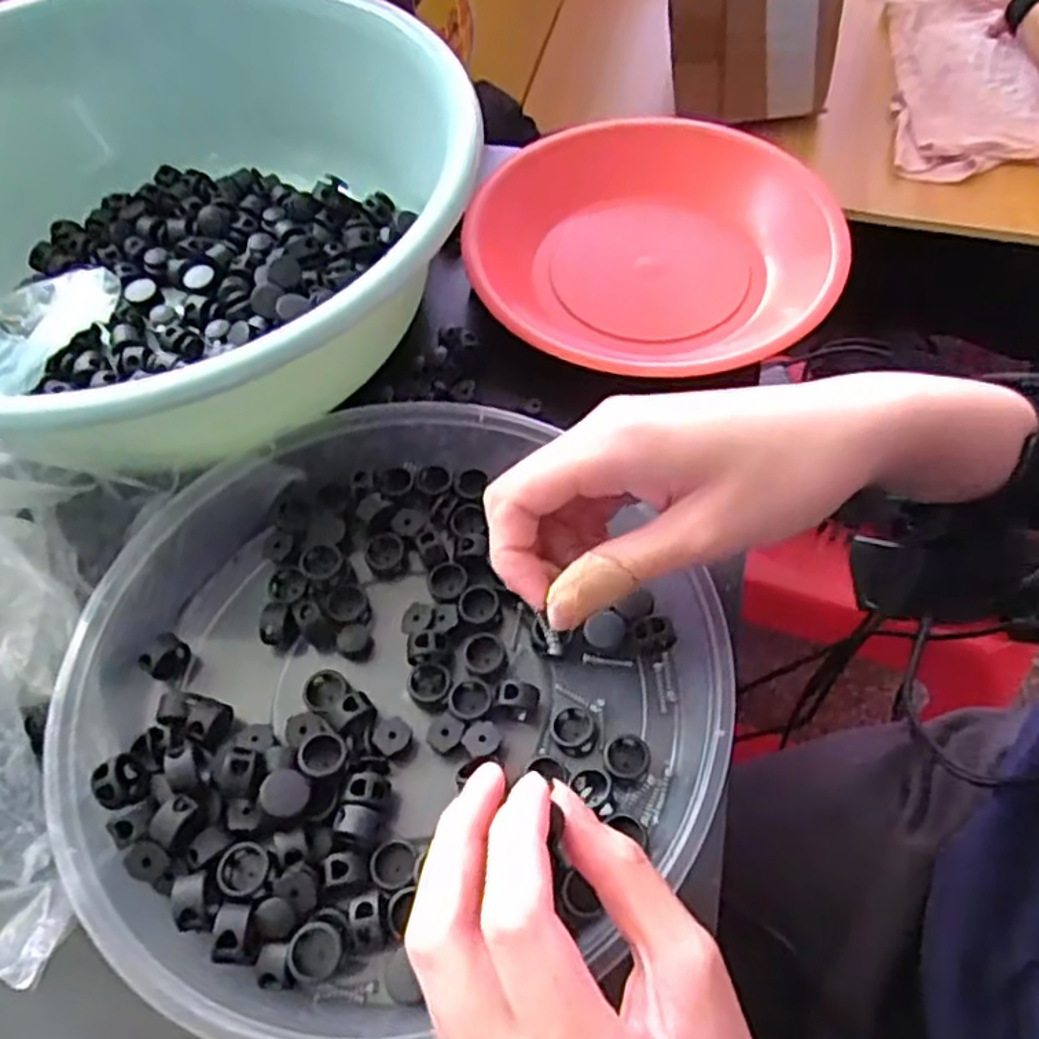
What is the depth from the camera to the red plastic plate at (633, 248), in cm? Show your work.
Edges: (462, 248), (850, 248)
True span parallel to the image plane ~ 20.5 cm
Span in pixels = 850 - 462 = 388 px
Focal length ~ 790 px
Distance from the camera = focal length * true span / span in pixels = 790 * 20.5 / 388 = 41.7 cm
